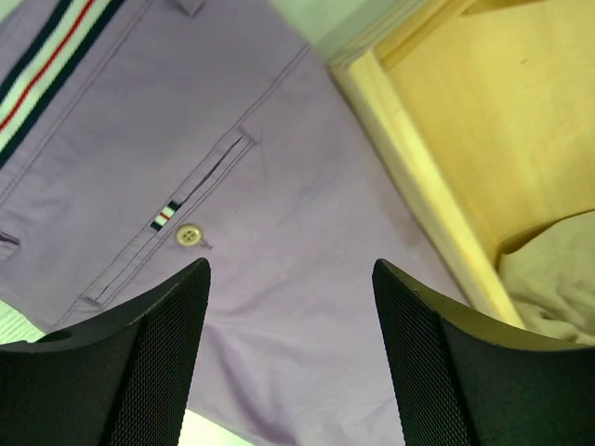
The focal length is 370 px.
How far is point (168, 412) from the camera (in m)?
0.101
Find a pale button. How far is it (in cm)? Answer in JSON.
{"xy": [189, 235], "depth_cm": 22.0}
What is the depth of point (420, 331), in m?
0.095
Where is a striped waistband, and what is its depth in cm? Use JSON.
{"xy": [46, 46], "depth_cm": 17.1}
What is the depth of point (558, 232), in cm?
32.3
